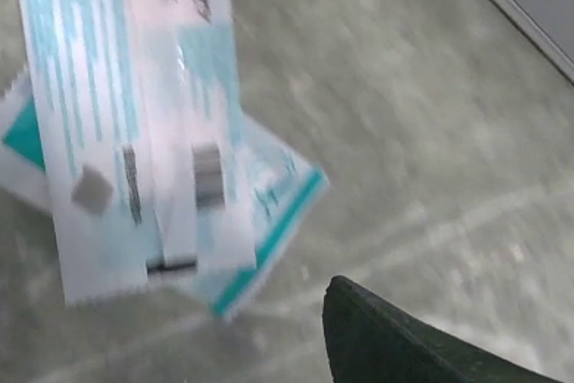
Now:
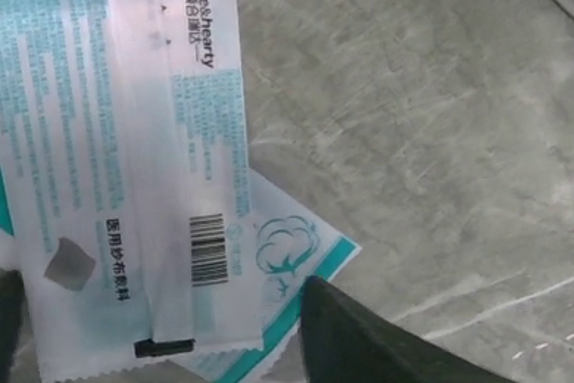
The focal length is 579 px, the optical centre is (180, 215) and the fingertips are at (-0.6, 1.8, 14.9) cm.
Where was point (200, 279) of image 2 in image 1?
[202, 205]
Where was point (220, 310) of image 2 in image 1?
[218, 233]
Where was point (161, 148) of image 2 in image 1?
[168, 88]
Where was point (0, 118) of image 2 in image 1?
[36, 60]
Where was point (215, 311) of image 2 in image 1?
[215, 234]
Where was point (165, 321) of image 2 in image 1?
[173, 243]
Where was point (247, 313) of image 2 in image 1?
[242, 236]
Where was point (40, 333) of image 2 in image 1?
[65, 255]
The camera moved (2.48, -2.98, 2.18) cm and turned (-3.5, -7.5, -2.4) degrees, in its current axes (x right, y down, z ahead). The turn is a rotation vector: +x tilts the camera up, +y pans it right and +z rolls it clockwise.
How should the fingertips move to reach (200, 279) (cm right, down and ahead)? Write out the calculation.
Match in image 1: (202, 205)
Lens distortion: small
With the camera's turn undone = (202, 205) rotated by (3.5, 7.5, 2.4) degrees = (280, 172)
Shift in y = 172 − 279 = -107 px
Pixels from centre = 172 − 215 = -43 px
Depth = (focal length × move down − pixels from centre × move ahead) / shift = (579 × (-2.98) − (-43) × 2.18) / (-107) = (-1725.42 − (-93.74)) / (-107) = -1631.68 / (-107) = 15.2 cm
Right of the camera = (x − centre x) × depth / focal length = (200 − 180) × 15.2 / 579 = 0.5 cm
Down from the camera = (y − centre y) × depth / focal length = (279 − 215) × 15.2 / 579 = 1.7 cm
From the fingertips = (right, down, depth) − fingertips = (0.5, 1.7, 15.2) − (-0.6, 1.8, 14.9) = (1.1, -0.1, 0.3) cm
Between the fingers? yes
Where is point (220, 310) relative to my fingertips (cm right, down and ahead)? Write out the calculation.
Match in image 1: (218, 233)
Lens distortion: small
With the camera's turn undone = (218, 233) rotated by (3.5, 7.5, 2.4) degrees = (295, 201)
Shift in y = 201 − 310 = -109 px
Pixels from centre = 201 − 215 = -14 px
Depth = (focal length × move down − pixels from centre × move ahead) / shift = (579 × (-2.98) − (-14) × 2.18) / (-109) = (-1725.42 − (-30.52)) / (-109) = -1694.9 / (-109) = 15.5 cm
Right of the camera = (x − centre x) × depth / focal length = (220 − 180) × 15.5 / 579 = 1.1 cm
Down from the camera = (y − centre y) × depth / focal length = (310 − 215) × 15.5 / 579 = 2.5 cm
From the fingertips = (right, down, depth) − fingertips = (1.1, 2.5, 15.5) − (-0.6, 1.8, 14.9) = (1.7, 0.7, 0.6) cm
Between the fingers? maybe
